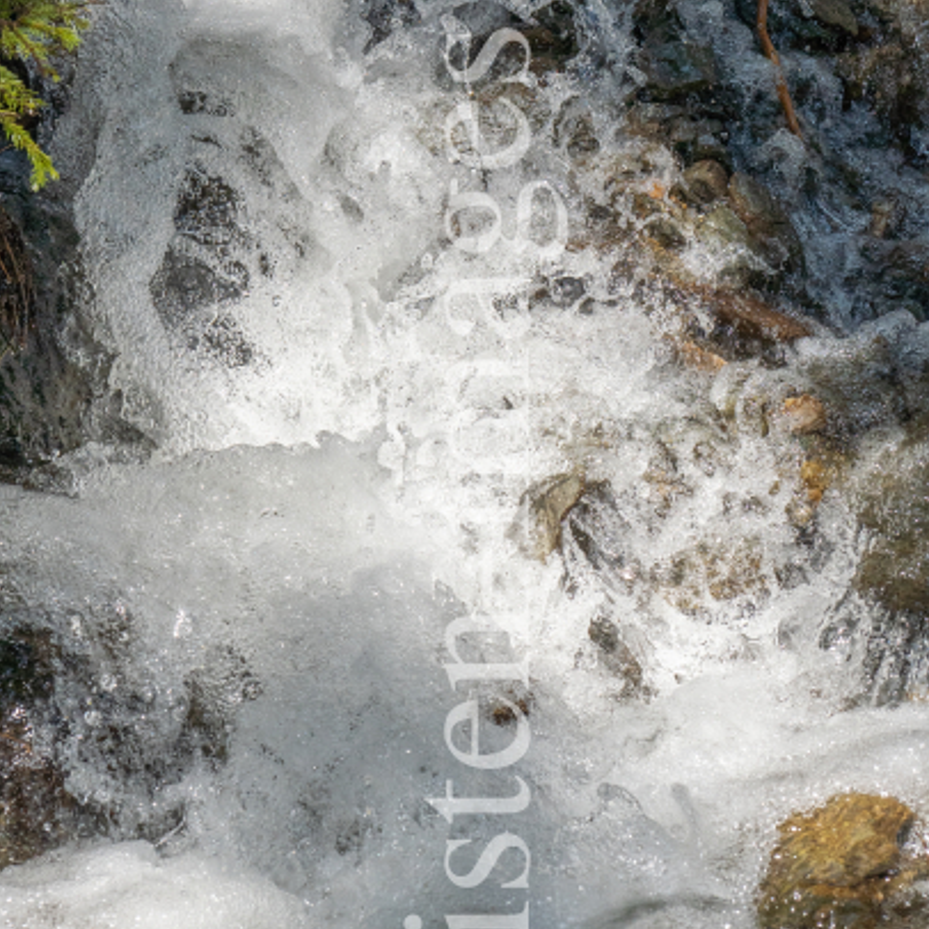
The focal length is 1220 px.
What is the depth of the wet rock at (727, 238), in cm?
459.8
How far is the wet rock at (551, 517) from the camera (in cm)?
406.2
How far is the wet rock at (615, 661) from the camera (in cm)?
386.9
